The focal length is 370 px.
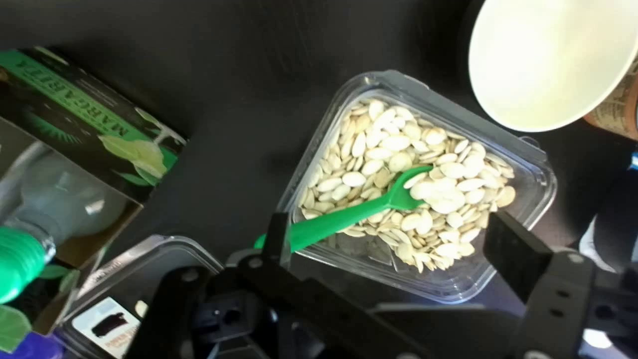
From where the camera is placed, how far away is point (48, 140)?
170 millimetres

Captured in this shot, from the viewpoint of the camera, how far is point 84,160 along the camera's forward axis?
0.179 m

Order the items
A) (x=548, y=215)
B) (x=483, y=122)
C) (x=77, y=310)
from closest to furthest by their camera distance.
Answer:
(x=483, y=122) → (x=77, y=310) → (x=548, y=215)

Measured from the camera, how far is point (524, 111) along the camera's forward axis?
25.0cm

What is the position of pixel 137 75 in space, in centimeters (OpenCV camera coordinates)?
(-13.6, -7.9, 27.1)

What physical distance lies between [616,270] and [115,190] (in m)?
0.441

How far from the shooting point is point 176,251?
1.074 feet

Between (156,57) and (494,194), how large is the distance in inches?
10.70

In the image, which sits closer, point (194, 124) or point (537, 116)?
point (537, 116)

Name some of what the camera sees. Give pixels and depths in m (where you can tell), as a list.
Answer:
- cream bowl (541, 65): 0.253 m
- clear lunchbox (543, 196)
- green spoon (344, 220): 0.249 m

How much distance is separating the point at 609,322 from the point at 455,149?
163 mm

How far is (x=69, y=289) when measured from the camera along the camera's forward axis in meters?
0.198

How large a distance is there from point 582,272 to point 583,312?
0.087 feet

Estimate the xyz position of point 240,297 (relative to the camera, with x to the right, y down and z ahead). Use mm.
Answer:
(-25, 35, 111)

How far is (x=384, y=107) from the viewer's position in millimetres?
246

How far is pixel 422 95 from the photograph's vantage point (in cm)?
23.4

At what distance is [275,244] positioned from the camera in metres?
0.128

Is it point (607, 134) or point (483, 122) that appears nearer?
point (483, 122)
